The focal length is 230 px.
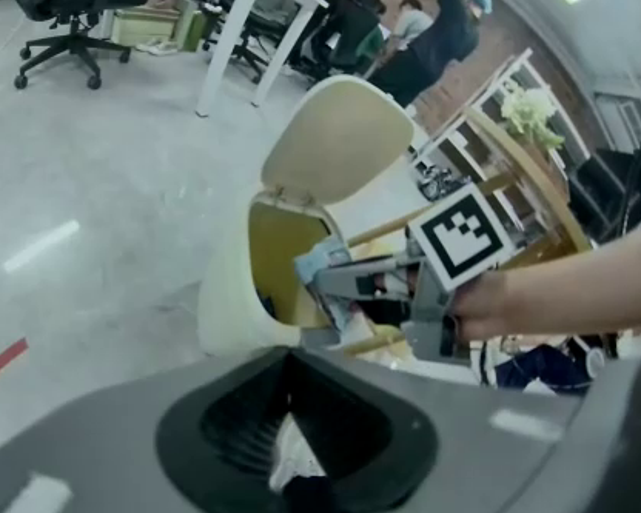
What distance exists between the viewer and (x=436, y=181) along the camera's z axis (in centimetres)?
229.3

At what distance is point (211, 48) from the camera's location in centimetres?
137.8

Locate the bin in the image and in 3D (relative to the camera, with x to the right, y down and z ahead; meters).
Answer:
(236,296), at (-0.112, 0.056, 0.299)

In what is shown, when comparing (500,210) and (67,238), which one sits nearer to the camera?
(67,238)

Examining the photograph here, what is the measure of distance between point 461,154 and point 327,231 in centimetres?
342.3

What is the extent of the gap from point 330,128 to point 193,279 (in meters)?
0.556

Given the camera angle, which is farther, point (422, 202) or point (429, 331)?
point (422, 202)

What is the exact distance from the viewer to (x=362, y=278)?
23.3cm

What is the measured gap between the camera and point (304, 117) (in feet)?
0.835

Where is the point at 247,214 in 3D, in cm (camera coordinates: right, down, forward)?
(-10.8, -6.2, 32.9)

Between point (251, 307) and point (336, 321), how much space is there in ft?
0.338

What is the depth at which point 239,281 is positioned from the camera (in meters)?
0.288

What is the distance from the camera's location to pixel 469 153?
2682 millimetres

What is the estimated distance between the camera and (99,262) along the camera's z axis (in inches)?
17.76

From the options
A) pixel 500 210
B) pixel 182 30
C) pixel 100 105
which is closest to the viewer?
pixel 100 105

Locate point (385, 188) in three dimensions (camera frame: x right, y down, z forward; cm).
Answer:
(53.5, -53.5, 181.5)

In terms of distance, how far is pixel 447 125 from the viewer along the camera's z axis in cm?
284.6

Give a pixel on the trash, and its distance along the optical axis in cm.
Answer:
[321,262], 29.3 cm

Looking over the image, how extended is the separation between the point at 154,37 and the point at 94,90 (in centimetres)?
79.9
